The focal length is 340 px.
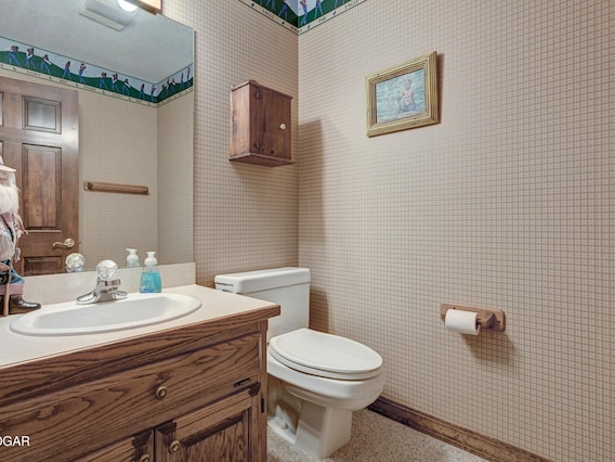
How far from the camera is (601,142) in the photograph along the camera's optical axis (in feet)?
4.08

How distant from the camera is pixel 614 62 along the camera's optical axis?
122 cm

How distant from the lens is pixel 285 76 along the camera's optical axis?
2.11 meters

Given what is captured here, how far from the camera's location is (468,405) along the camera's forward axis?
1529 mm

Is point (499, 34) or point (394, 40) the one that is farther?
point (394, 40)

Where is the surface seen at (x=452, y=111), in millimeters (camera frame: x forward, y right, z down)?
(1568, 658, -547)

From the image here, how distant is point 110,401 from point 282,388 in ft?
3.30

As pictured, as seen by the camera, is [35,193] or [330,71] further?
[330,71]

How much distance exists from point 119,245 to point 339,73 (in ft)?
4.94

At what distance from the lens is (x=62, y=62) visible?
1.21 meters

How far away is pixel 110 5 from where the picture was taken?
1.34 m

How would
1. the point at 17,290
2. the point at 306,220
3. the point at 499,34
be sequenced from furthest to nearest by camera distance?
the point at 306,220 > the point at 499,34 > the point at 17,290

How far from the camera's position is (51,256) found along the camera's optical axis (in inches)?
46.8

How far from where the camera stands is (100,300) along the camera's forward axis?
3.79 feet

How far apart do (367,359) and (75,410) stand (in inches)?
39.8

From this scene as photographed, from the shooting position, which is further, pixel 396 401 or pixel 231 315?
pixel 396 401

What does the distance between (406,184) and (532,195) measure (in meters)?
0.53

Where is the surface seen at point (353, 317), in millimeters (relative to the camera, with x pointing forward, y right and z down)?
(1931, 259, 489)

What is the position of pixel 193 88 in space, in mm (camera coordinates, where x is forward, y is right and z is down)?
(1629, -558, -693)

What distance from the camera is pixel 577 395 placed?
4.23 ft

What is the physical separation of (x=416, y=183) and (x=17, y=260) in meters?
1.64

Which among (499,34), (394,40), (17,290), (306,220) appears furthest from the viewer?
(306,220)

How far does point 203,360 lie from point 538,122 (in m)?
1.51
